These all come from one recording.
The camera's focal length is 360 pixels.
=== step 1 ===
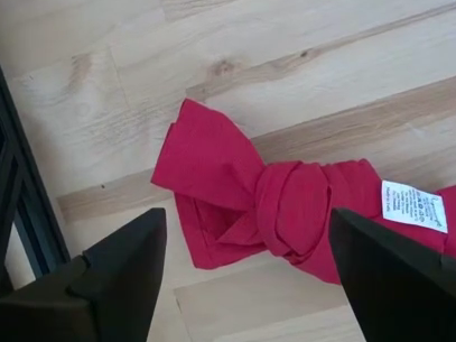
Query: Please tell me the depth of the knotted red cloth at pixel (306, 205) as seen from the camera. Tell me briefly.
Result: Looks like 22.0 cm.
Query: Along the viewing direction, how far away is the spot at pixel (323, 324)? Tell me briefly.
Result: Roughly 28.2 cm from the viewpoint.
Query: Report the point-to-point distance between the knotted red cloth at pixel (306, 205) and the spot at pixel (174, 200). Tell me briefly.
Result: 10.2 cm
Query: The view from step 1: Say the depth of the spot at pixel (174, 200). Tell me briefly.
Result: It's about 27.2 cm away.
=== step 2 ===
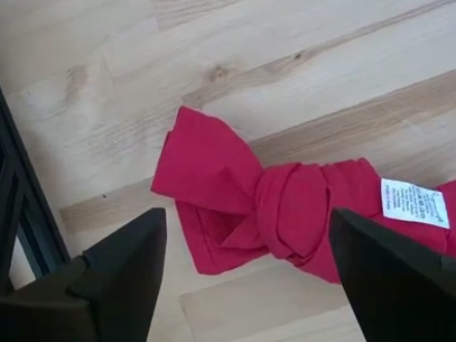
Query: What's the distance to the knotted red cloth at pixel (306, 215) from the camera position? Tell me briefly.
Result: That's 22.0 cm.
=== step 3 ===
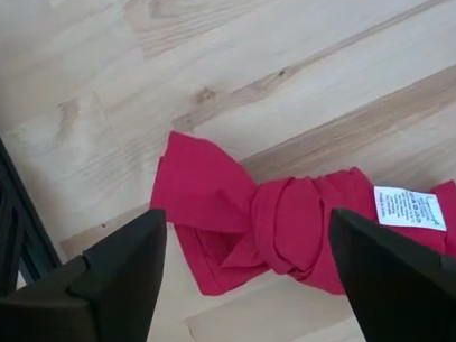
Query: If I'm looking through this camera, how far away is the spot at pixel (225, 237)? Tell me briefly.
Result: Close to 25.8 cm.
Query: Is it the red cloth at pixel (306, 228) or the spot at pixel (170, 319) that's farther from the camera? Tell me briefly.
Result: The spot at pixel (170, 319), it's more distant.
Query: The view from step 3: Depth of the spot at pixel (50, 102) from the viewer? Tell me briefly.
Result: It's roughly 26.7 cm from the lens.
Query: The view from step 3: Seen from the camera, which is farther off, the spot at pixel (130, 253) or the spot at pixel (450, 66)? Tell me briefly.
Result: The spot at pixel (450, 66) is further away.
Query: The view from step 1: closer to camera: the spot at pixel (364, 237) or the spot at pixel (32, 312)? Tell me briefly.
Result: That would be the spot at pixel (32, 312).
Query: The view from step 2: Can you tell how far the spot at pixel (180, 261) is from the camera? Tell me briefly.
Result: Estimated at 27.9 cm.
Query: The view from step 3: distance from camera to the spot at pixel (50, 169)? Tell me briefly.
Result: That's 27.3 cm.
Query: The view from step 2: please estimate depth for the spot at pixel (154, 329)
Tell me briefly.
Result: Estimated at 28.9 cm.
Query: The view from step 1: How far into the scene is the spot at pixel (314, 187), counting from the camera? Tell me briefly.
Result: It's 22.1 cm away.
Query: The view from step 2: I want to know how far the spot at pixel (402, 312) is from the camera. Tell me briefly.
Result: The depth is 7.4 cm.
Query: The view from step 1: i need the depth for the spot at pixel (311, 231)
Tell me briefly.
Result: Approximately 22.1 cm.
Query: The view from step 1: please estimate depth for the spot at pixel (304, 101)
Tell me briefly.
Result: Looks like 25.6 cm.
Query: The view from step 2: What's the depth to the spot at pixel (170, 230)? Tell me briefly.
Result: The camera is 27.5 cm from the spot at pixel (170, 230).
